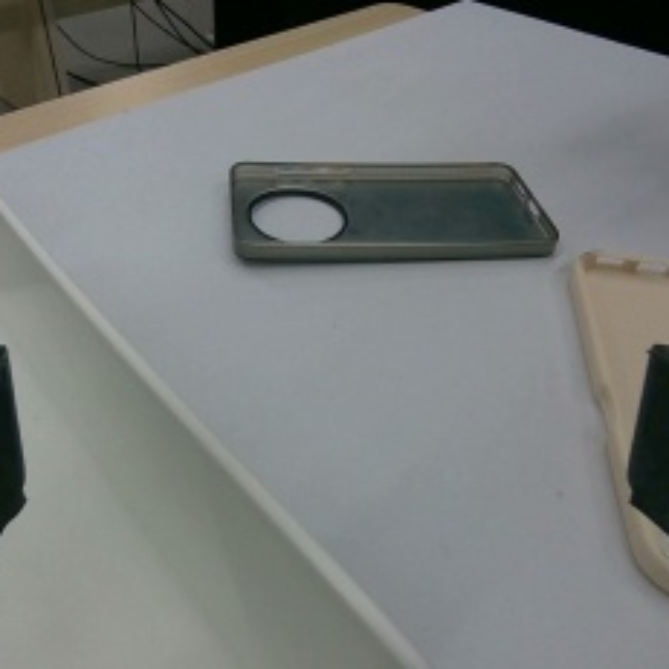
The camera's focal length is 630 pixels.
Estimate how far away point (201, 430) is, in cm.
11.9
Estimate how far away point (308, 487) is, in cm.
21.9
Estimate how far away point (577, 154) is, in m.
0.403
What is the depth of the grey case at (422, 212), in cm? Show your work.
True span ≈ 17.1 cm
Edges: (233, 212), (545, 212)
Apparent span = 545 - 233 = 312 px
Depth = focal length * true span / apparent span = 630 * 17.1 / 312 = 34.5 cm
